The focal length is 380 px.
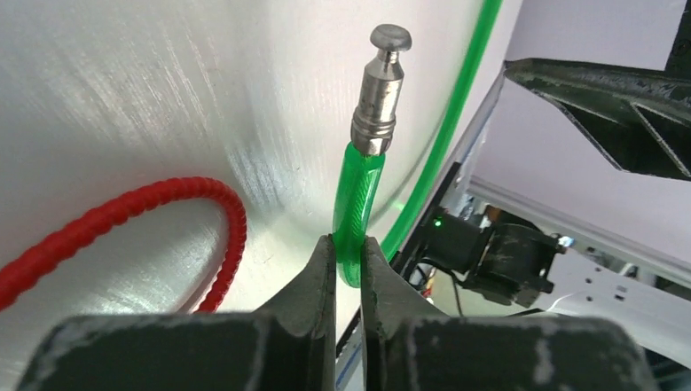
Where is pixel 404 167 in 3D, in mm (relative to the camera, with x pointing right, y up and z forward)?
(45, 22, 289)

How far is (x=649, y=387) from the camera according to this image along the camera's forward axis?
1.25 inches

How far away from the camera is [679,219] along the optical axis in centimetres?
62.2

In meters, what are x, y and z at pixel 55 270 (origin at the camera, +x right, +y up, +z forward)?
(-0.056, -0.015, 0.074)

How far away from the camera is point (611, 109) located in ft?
0.455

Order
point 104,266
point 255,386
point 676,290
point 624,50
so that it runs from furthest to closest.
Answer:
1. point 676,290
2. point 624,50
3. point 104,266
4. point 255,386

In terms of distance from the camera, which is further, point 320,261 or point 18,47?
point 320,261

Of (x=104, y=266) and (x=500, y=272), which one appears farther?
(x=500, y=272)

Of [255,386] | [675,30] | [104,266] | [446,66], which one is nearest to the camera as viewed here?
[255,386]

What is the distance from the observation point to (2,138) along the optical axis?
58 mm

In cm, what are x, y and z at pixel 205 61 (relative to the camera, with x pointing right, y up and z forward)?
(-3.1, 3.0, 8.5)

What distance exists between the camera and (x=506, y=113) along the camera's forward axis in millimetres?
661

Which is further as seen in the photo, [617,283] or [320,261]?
[617,283]

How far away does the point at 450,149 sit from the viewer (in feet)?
1.469

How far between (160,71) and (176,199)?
0.030 metres

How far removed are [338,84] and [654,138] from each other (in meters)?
0.125

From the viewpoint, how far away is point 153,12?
7.0 centimetres

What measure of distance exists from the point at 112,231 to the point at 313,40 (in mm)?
78

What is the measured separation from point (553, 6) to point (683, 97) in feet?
1.611

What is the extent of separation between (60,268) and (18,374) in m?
0.023

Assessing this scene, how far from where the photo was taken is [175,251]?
0.102 m

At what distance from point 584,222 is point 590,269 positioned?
383 millimetres

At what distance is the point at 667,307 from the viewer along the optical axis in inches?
14.17
